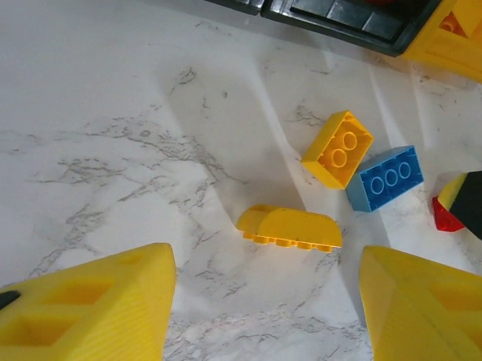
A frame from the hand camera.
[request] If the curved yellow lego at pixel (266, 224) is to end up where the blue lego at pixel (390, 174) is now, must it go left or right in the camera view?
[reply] Right
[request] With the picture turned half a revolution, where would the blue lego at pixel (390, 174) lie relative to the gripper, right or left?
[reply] Left
